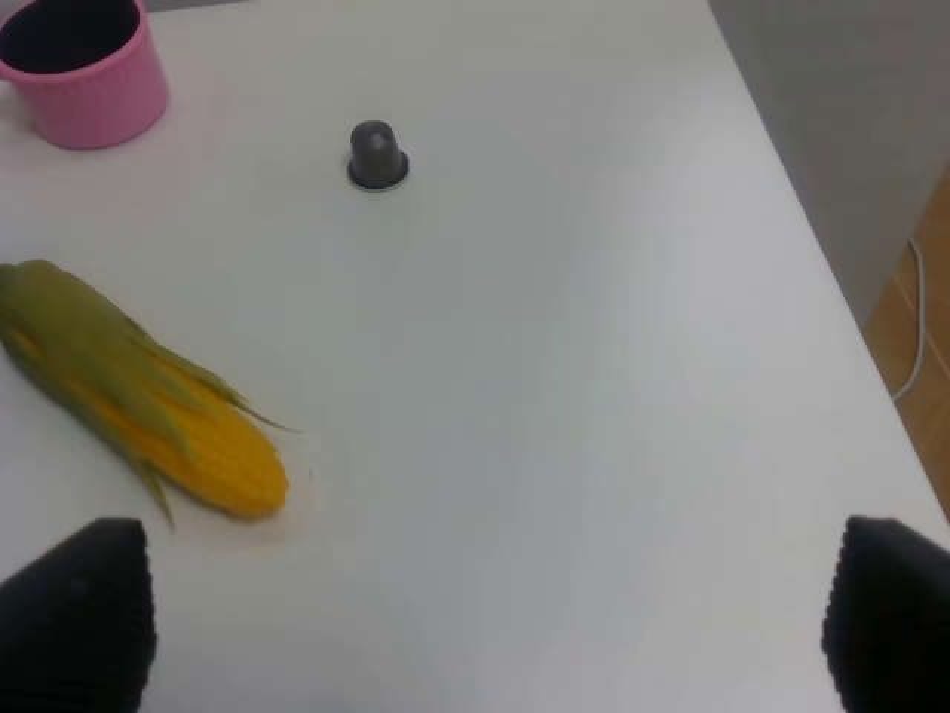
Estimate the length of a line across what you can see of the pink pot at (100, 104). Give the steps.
Actual size ≈ 7.8 cm
Opposite edges: (33, 114), (158, 58)
Apparent size = √((158 - 33)² + (114 - 58)²) = 137 px
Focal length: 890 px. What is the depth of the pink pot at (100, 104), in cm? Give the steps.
Distance = focal length · actual size / apparent size = 890 · 7.8 / 137 = 50.7 cm
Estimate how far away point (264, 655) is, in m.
0.367
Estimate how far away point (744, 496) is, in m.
0.396
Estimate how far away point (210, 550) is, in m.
0.396
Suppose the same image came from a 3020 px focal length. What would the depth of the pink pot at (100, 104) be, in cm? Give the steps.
Distance = focal length · actual size / apparent size = 3020 · 7.8 / 137 = 171.9 cm
